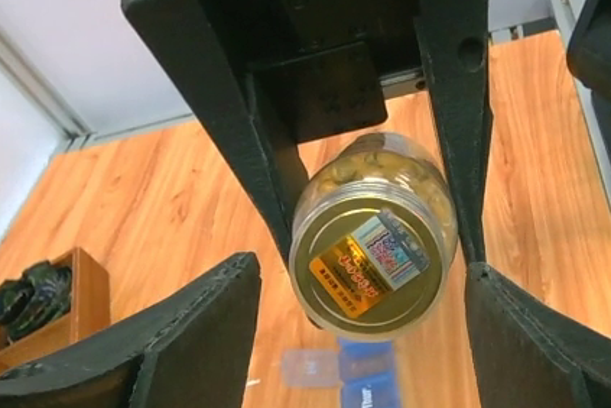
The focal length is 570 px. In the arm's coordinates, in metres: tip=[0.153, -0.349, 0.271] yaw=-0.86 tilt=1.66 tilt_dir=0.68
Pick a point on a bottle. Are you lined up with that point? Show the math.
Bottle: pixel (376, 222)
Where the gripper would land, going straight down: (351, 267)
Offset right in the picture ≈ 0.012 m
Offset up in the picture ≈ 0.000 m
Picture right, in the arm's axes = (cos(yaw), sin(yaw)) = (cos(-0.86), sin(-0.86)) = (0.652, -0.758)
Picture up, in the arm's axes = (-sin(yaw), cos(yaw)) = (0.758, 0.652)
Move = offset right × picture right + offset up × picture up = 0.012 × (0.652, -0.758) + 0.000 × (0.758, 0.652) = (0.008, -0.009) m
Target = tip + move = (0.153, -0.349) + (0.008, -0.009) = (0.161, -0.358) m
Length of the move = √(0.008² + (-0.009)²) = 0.012 m
Lined up (within 0.02 m)? 0.012 < 0.02, so yes
